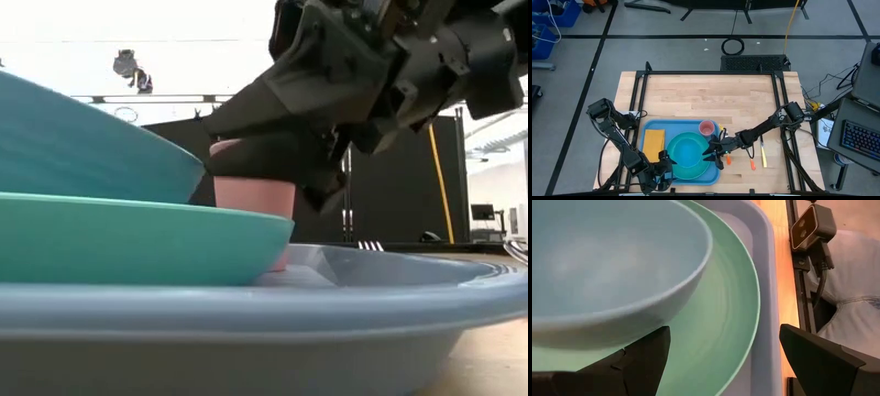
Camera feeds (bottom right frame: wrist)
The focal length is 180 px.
Centering the tool tip on the blue bowl seen at (602, 260) calls for a sideways translation of 11.2 cm left.
Right now, the round teal plate seen at (721, 308) is 7.0 cm from the gripper tips.
In the wrist camera image, the vertical offset of the blue bowl seen at (602, 260) from the gripper's pointing line is 3.4 cm up.
